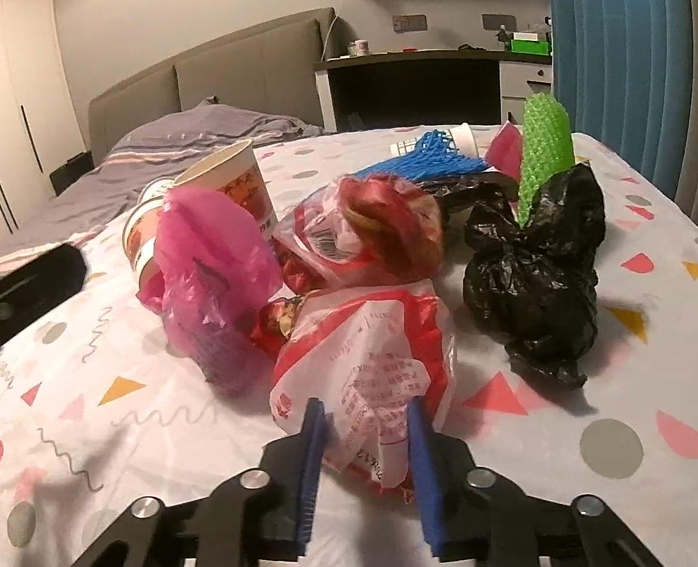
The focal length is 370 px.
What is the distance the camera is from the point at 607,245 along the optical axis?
0.235 meters

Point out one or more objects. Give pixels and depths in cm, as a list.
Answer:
- bench [663, 468]: 9.6 cm
- crumpled red-and-white printed plastic bag [367, 362]: 11.6 cm

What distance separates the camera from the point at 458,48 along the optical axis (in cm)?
156.6

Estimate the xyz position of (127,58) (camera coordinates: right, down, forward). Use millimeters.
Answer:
(-1511, -1581, 1817)

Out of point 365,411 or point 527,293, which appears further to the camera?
point 527,293

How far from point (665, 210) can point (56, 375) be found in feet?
1.914

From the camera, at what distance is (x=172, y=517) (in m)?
0.062

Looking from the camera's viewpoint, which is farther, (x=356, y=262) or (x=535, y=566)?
(x=356, y=262)

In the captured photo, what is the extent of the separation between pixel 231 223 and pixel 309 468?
11.5cm

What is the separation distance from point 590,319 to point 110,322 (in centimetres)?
32.5

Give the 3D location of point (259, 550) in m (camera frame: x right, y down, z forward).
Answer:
(-0.019, 0.053, 0.058)

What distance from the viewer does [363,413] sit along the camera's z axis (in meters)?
0.106

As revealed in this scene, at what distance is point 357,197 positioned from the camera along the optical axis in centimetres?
16.5

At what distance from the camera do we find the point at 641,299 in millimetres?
181

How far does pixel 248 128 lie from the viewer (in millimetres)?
1536

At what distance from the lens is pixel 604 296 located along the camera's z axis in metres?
0.190

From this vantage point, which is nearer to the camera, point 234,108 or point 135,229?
point 135,229

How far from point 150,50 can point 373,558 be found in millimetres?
2691
